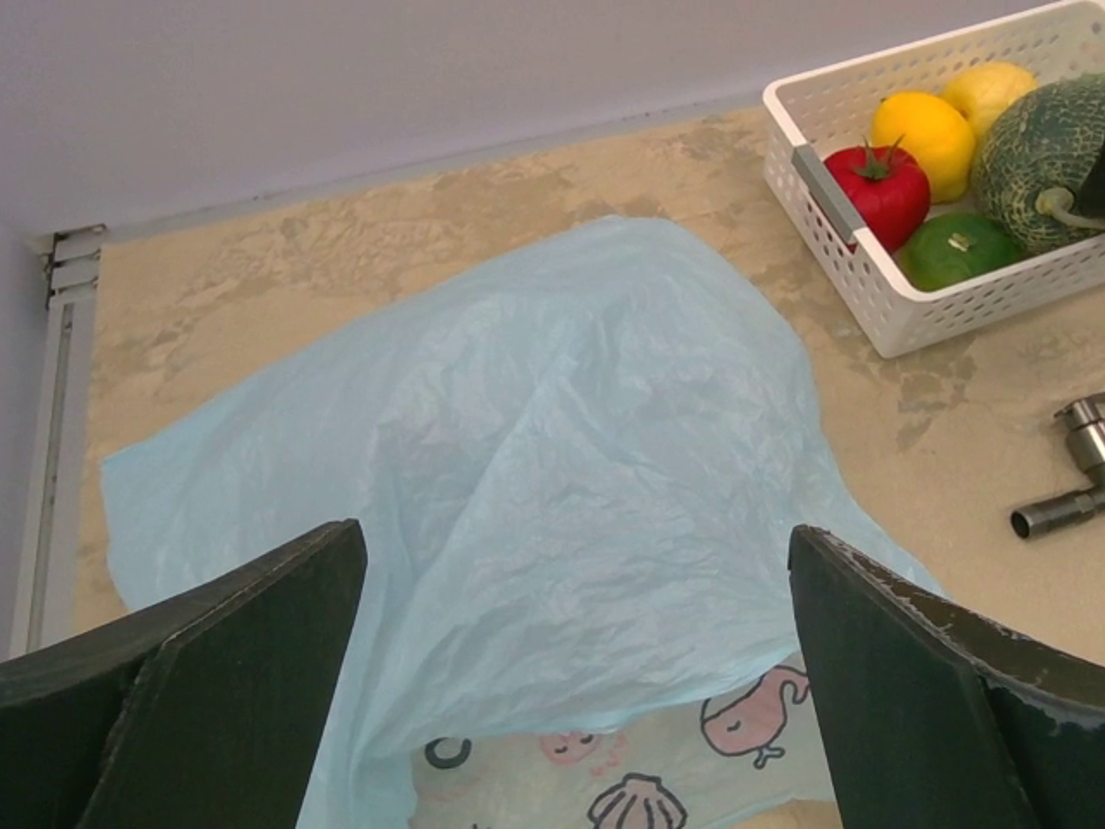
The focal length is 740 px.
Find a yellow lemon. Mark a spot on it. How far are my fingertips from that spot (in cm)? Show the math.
Where the fingertips would meet: pixel (572, 543), depth: about 14.8 cm
Yellow lemon: pixel (919, 121), depth: about 53.2 cm
Ahead = object depth - fingertip depth = 53.2 - 14.8 = 38.4 cm
Right of the fingertips: about 23.0 cm
Down from the fingertips: about -24.0 cm
Total distance = sqrt(ahead^2 + right^2 + down^2) = sqrt(38.4^2 + 23.0^2 + (-24.0)^2) = 50.8 cm
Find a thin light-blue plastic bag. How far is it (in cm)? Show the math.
Position in the image: (553, 423)
Edges: (390, 306), (597, 731)
Span in pixels = sqrt((597 - 390)^2 + (731 - 306)^2) = 473 px
True span: about 20.0 cm
Depth = focal length * true span / span in pixels = 740 * 20.0 / 473 = 31.3 cm
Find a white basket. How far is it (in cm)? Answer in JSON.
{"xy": [1055, 38], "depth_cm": 56.5}
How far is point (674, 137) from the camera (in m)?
0.626
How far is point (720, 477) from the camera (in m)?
0.288
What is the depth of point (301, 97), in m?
0.562
